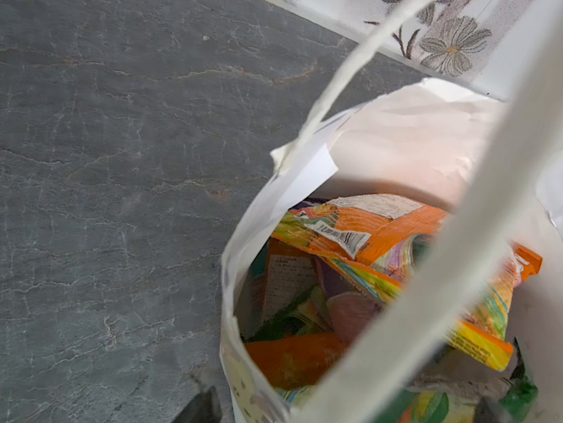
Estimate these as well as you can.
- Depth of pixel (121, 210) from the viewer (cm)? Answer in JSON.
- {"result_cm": 35.4}
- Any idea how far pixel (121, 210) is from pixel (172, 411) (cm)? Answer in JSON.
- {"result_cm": 16.2}
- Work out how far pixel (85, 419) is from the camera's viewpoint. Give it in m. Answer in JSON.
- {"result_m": 0.299}
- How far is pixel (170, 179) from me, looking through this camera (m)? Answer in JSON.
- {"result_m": 0.374}
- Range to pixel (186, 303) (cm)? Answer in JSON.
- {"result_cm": 34.2}
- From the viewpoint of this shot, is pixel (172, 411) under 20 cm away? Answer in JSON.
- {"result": false}
